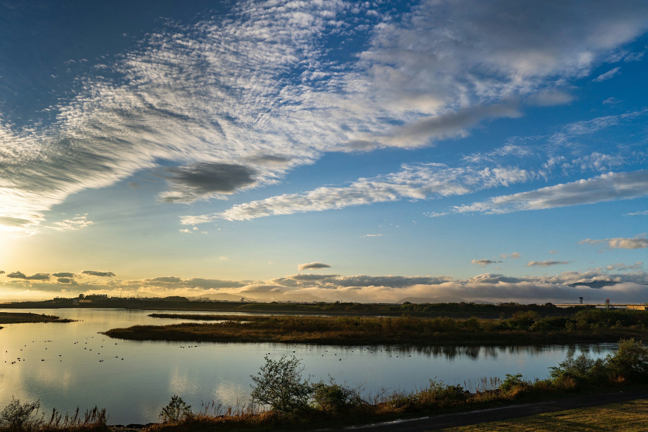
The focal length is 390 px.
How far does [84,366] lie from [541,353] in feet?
202

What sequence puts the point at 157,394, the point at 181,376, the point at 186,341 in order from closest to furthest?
the point at 157,394, the point at 181,376, the point at 186,341

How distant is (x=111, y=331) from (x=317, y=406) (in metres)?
70.0

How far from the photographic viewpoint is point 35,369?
1658 inches

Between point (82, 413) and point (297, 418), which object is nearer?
point (297, 418)

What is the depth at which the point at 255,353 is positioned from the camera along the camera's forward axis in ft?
177

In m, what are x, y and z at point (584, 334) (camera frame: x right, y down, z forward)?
(52.25, 23.83, 77.50)

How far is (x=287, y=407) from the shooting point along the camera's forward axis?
21125 millimetres

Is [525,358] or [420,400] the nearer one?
[420,400]

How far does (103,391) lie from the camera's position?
32875 mm

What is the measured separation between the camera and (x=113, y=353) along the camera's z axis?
174ft

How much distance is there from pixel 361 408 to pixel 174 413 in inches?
414

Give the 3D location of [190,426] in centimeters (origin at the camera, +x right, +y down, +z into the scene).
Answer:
(-673, 1060, 1944)

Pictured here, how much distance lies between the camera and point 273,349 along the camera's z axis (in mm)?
57875

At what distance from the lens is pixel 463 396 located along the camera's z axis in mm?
24609

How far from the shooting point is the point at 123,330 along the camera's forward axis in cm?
7606

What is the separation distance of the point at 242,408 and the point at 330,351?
32.0 metres

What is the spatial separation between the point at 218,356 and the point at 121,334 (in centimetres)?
3247

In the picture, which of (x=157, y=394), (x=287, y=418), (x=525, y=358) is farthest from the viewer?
(x=525, y=358)

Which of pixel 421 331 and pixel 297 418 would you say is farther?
pixel 421 331

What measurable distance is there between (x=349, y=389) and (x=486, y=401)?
9548 mm

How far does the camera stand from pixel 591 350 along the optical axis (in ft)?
196

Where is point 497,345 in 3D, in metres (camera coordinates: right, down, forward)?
(29.91, 22.36, 66.75)
